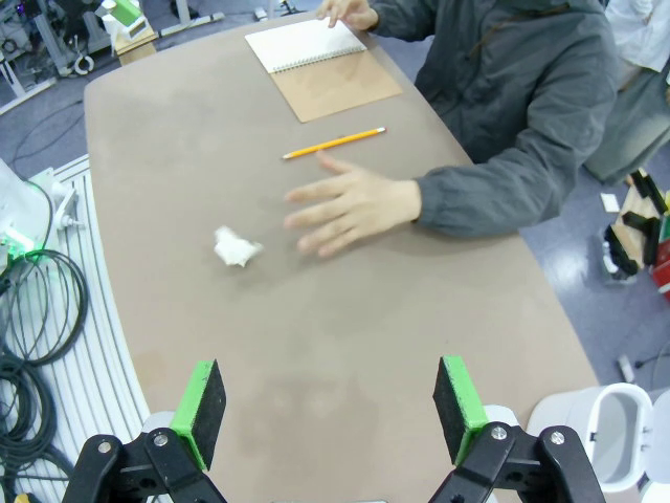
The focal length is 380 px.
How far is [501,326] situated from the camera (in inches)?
19.72

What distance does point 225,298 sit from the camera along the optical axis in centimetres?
47.8

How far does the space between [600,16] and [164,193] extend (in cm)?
74.6

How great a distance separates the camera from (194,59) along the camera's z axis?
25.16 inches

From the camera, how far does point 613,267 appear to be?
149.2cm

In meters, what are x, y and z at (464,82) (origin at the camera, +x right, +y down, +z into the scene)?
(0.242, -0.333, 0.635)

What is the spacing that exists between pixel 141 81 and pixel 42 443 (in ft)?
2.27

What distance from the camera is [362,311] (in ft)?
1.61

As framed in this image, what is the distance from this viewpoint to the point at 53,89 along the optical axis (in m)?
1.63

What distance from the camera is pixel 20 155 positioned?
1.45 metres

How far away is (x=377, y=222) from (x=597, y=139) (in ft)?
1.24

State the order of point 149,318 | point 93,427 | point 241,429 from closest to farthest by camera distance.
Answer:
1. point 241,429
2. point 149,318
3. point 93,427

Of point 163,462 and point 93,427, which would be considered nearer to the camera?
point 163,462

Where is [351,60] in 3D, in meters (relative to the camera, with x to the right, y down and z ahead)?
(0.031, -0.387, 0.671)

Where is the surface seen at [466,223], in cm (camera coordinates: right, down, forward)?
(17.4, -4.7, 48.5)

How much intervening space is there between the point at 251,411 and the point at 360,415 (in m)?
0.13

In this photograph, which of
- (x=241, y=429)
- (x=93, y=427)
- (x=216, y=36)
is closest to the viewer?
(x=241, y=429)

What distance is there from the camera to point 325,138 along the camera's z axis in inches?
23.15

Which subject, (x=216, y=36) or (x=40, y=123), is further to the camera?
(x=40, y=123)

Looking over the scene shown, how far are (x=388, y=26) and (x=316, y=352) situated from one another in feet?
2.12

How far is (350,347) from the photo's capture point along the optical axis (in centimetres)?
47.0

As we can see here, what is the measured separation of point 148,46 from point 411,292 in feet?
5.62

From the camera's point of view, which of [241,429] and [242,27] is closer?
[241,429]
